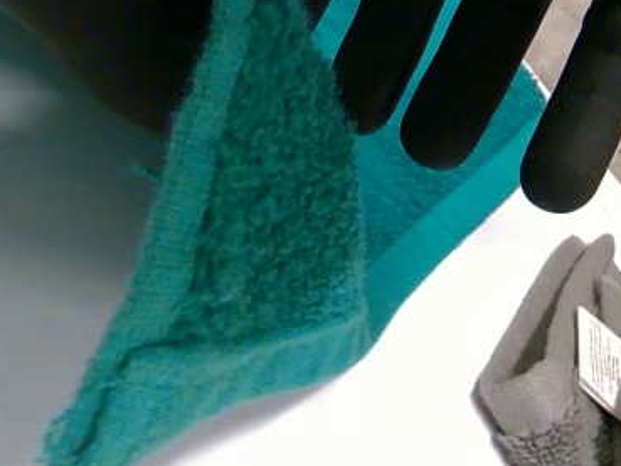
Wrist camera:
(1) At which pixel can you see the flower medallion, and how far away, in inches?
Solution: I can't see the flower medallion here.
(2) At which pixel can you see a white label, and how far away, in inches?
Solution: [603, 360], 10.0 inches
